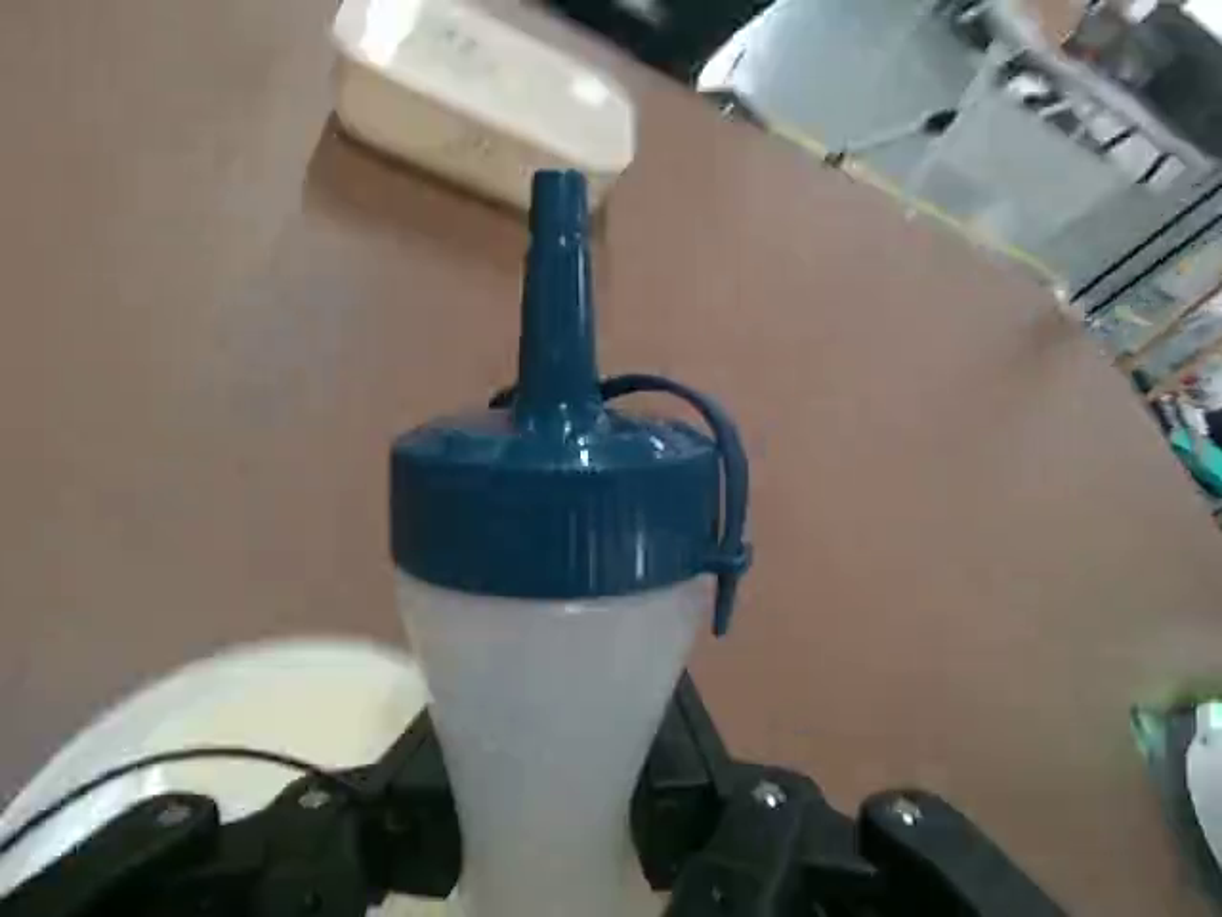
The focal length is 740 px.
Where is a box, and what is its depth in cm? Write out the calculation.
Location: (482, 100)
Edge pixels: (333, 36), (627, 167)
Size in the image = sqrt((627 - 333)**2 + (167 - 36)**2) = 322 px
Actual size ~ 18.8 cm
Distance from the camera = focal length * actual size / size in the image = 740 * 18.8 / 322 = 43.2 cm
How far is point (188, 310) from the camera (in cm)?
35.2
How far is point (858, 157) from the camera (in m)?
3.001
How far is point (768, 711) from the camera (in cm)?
37.9
